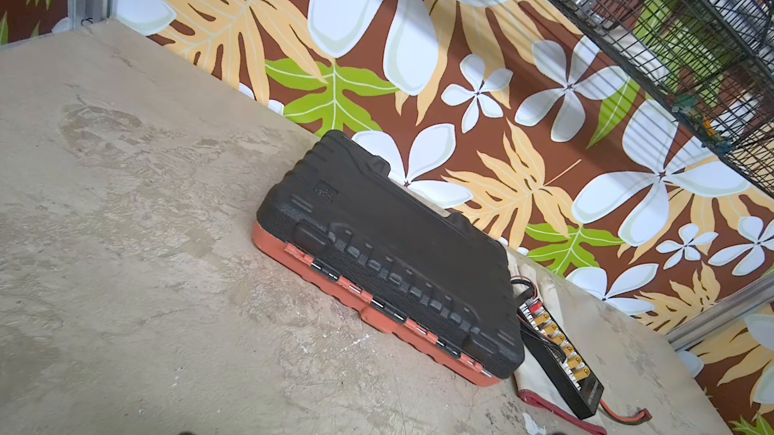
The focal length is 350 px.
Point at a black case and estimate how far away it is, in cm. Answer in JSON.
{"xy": [431, 268], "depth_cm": 32.4}
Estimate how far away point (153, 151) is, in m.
0.32
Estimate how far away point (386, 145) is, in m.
0.56
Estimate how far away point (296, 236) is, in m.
0.28
